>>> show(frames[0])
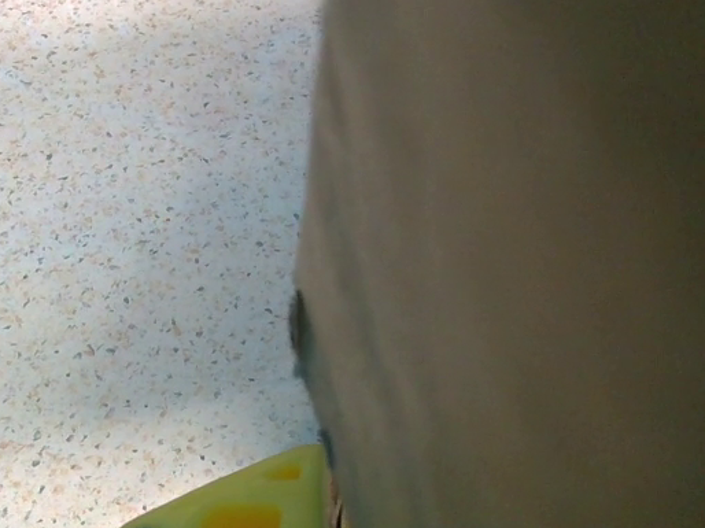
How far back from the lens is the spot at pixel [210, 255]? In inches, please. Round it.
11 in
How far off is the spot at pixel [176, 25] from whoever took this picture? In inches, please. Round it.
13 in
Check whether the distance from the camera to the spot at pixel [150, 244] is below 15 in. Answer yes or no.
Yes
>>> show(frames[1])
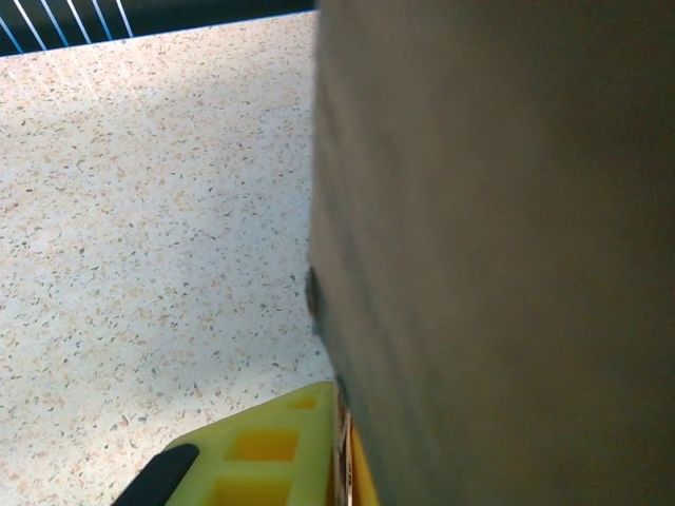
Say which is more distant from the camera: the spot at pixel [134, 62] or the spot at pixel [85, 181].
The spot at pixel [134, 62]
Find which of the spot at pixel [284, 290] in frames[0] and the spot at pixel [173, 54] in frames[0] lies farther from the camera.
The spot at pixel [173, 54] in frames[0]
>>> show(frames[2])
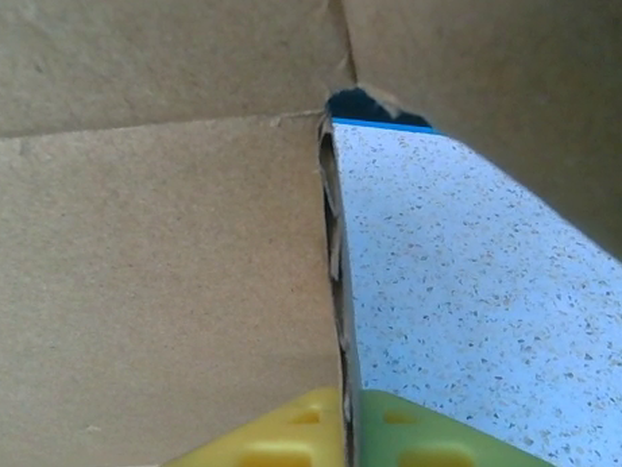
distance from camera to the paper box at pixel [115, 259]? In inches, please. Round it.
4 in
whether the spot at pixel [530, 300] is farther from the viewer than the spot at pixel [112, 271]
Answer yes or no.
Yes
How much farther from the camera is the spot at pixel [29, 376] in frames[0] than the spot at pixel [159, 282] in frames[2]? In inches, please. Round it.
5 in
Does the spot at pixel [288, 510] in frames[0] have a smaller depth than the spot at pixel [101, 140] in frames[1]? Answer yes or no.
Yes
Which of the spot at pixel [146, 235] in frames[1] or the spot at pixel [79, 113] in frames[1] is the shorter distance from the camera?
The spot at pixel [146, 235] in frames[1]
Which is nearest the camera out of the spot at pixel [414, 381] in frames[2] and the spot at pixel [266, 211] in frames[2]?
The spot at pixel [266, 211] in frames[2]
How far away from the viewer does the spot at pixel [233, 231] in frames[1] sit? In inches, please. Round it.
11 in
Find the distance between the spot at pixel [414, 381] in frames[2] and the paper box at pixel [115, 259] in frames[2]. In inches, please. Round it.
7 in
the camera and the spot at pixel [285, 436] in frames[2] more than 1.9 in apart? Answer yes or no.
Yes
